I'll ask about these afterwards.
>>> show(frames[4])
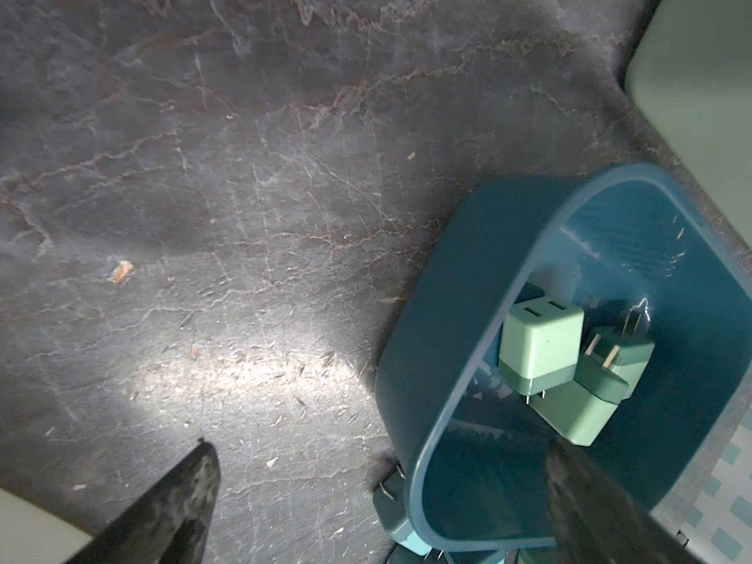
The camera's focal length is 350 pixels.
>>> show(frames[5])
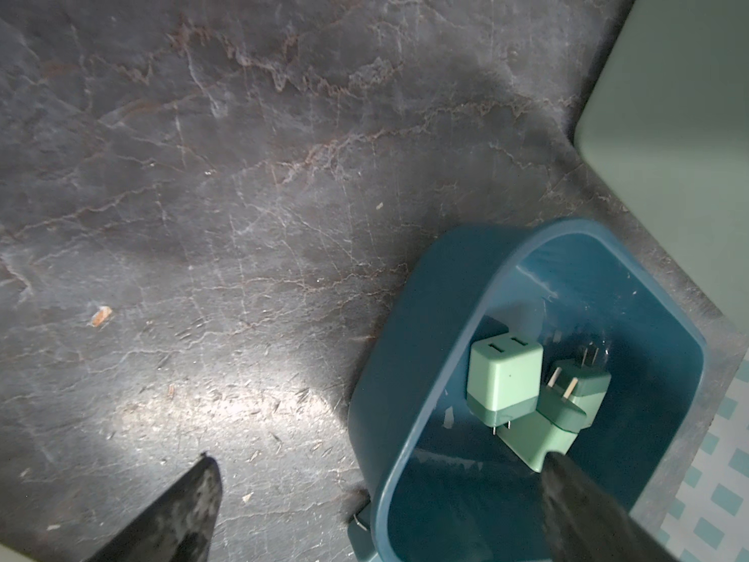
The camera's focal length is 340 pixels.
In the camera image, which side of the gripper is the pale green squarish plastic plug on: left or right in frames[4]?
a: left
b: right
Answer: b
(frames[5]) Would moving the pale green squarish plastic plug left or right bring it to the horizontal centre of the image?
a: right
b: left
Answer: b
